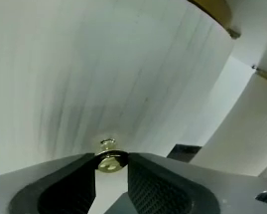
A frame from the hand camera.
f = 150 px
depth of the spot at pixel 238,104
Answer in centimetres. Maybe 58 cm.
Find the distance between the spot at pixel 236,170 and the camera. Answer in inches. Close to 22 in.
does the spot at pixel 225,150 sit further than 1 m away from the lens nope
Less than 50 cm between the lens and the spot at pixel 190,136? nope
